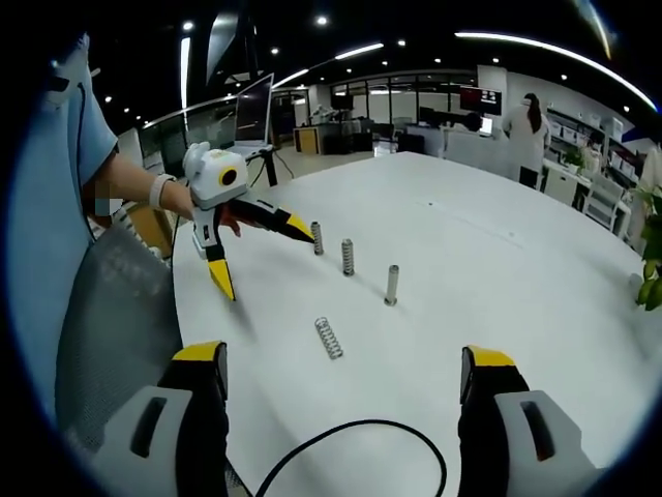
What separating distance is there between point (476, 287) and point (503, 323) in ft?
0.241

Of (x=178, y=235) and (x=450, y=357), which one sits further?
(x=178, y=235)

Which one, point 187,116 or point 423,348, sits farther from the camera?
point 187,116

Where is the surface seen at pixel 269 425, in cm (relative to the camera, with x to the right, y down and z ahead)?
(-6.8, 16.5, 15.5)

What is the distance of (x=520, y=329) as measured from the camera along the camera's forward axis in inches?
8.04

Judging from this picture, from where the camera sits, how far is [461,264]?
0.323m

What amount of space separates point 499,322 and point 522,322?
43 millimetres

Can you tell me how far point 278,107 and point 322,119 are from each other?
1.341 metres

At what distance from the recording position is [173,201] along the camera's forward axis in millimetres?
247

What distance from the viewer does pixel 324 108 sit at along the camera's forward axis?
4.660 metres

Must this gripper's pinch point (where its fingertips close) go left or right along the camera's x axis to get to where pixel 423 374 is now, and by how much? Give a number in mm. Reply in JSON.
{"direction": "right", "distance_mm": 82}

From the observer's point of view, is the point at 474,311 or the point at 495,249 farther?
the point at 495,249

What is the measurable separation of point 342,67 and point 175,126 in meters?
4.742

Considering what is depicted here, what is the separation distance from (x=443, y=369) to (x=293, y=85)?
21.922 feet

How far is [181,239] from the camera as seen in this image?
1.554ft

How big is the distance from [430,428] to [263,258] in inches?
14.09

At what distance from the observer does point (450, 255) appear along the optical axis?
1.131 ft

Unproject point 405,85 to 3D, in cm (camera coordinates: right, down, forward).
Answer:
(170.0, -433.9, 427.0)

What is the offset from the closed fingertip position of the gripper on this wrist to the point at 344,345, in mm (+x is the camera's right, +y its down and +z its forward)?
(1, 41, 106)

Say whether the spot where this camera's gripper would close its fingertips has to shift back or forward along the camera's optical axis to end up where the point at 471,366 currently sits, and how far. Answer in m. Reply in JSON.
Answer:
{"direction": "back", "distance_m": 0.048}

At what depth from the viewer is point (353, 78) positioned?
15.109ft

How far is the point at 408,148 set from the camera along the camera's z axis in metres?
4.182

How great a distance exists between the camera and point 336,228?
442 mm

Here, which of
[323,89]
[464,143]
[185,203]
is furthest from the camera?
[323,89]

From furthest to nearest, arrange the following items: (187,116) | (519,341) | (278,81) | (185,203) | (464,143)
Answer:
(278,81) > (187,116) > (464,143) > (185,203) > (519,341)

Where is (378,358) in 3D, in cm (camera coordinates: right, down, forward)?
(4.0, 11.2, 21.3)

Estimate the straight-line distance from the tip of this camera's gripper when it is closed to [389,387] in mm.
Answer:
102
